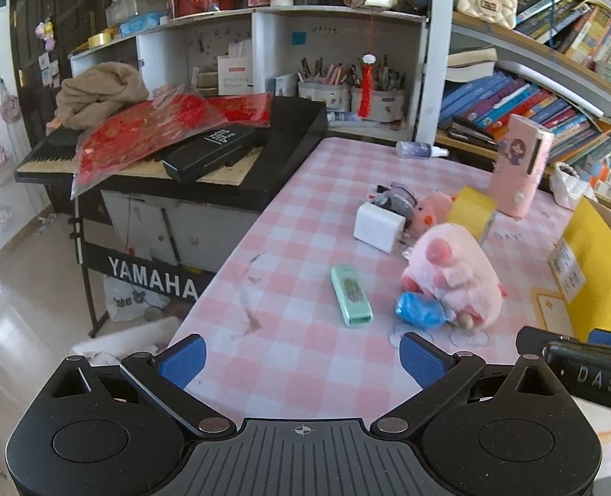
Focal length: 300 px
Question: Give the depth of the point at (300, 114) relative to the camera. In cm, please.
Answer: 59.7 centimeters

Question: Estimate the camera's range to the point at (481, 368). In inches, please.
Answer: 3.1 inches

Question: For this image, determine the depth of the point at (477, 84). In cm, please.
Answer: 55.2 centimeters

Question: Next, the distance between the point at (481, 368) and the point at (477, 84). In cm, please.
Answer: 72.1 centimeters

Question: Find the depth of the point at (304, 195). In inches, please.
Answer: 17.6 inches

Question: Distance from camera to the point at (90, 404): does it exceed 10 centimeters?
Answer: no

